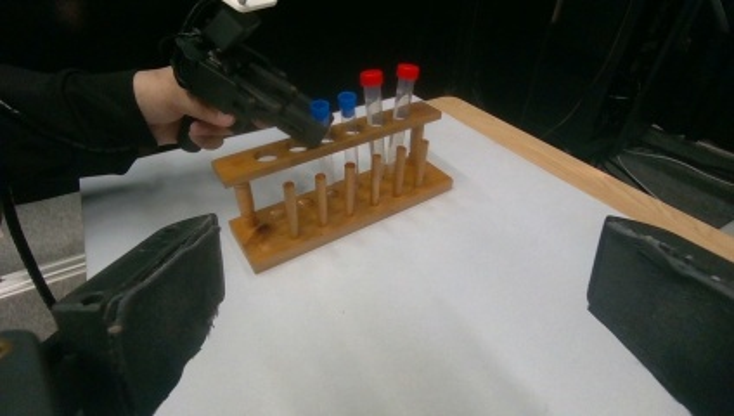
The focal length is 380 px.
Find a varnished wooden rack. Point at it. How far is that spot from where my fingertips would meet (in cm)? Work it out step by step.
Where the fingertips would meet: at (395, 229), depth ≈ 11.2 cm
Varnished wooden rack: at (281, 229), depth ≈ 36.1 cm
Forward = object depth - fingertip depth = 36.1 - 11.2 = 24.9 cm
Right of the fingertips ≈ -9.0 cm
Down from the fingertips ≈ 1.5 cm
Total distance = sqrt(forward^2 + right^2 + down^2) = sqrt(24.9^2 + (-9.0)^2 + 1.5^2) = 26.5 cm
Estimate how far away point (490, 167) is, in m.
0.479
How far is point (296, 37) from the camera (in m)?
1.160
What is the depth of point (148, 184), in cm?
44.0
